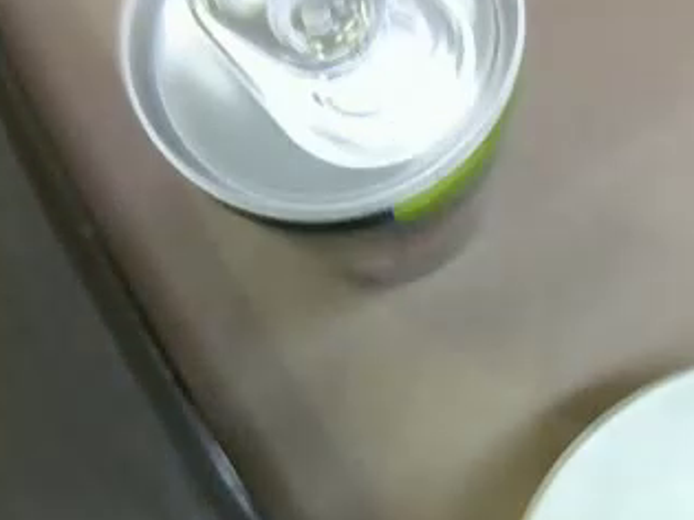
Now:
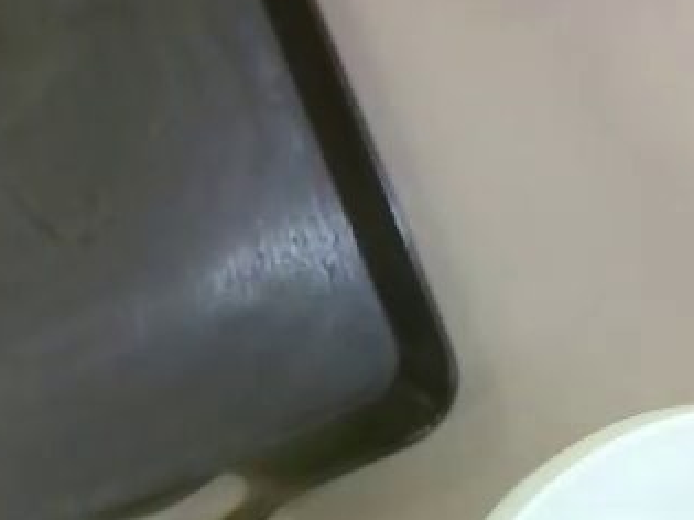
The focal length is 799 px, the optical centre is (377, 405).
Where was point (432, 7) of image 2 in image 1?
[456, 369]
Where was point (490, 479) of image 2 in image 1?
out of view
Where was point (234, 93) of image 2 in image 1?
out of view
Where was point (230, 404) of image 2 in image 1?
out of view
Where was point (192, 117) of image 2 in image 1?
out of view
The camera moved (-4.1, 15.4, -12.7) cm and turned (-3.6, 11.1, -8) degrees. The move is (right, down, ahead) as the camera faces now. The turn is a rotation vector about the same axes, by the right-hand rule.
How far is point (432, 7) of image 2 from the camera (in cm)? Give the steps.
Match in image 1: (456, 369)
Lens distortion: too large to triangulate
Depth by eye: about 32.2 cm
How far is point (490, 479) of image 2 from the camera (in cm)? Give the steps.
Match in image 1: out of view, so can't triangulate
Depth by eye: about 37.0 cm
